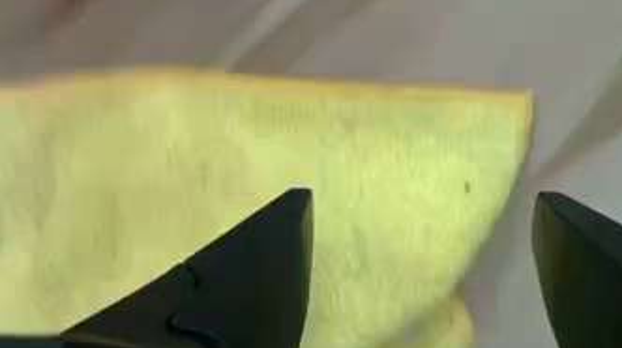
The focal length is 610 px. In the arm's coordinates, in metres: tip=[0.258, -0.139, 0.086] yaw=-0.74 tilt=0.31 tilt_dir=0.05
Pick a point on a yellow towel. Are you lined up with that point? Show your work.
Yellow towel: pixel (133, 174)
Going straight down, the gripper lands at: (352, 141)
Error right in the image: about -0.066 m
Error up in the image: about -0.008 m
Image right, in the arm's axes = (cos(yaw), sin(yaw)) = (cos(-0.74), sin(-0.74)) = (0.738, -0.674)
Image up, in the arm's axes = (-sin(yaw), cos(yaw)) = (0.674, 0.738)
Move = error right * image right + error up * image up = -0.066 * (0.738, -0.674) + (-0.008) * (0.674, 0.738) = (-0.054, 0.039) m
Target = tip + move = (0.258, -0.139) + (-0.054, 0.039) = (0.204, -0.100) m
Length of the move = sqrt((-0.054)^2 + 0.039^2) = 0.067 m
Lined up (within 0.02 m)? 0.067 >= 0.02, so no
